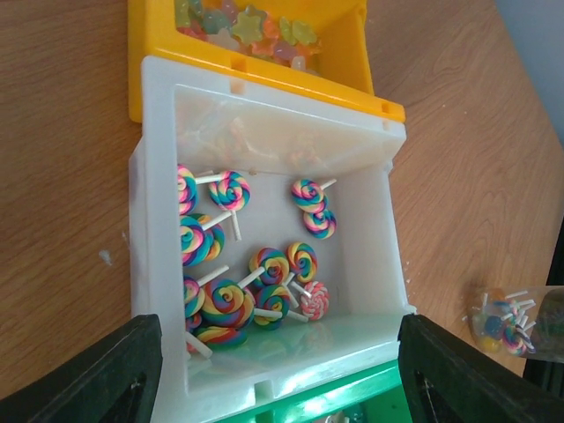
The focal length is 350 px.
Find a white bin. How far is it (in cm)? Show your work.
Pixel: (208, 119)
Endpoints: (267, 87), (275, 399)
Apparent size = √((275 - 267)² + (399 - 87)²) = 312 px
Physical size ≈ 11.9 cm
Depth = focal length × physical size / apparent size = 350 × 11.9 / 312 = 13.3 cm
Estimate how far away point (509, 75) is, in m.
0.53
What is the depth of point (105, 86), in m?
0.18
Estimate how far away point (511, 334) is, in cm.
30.8
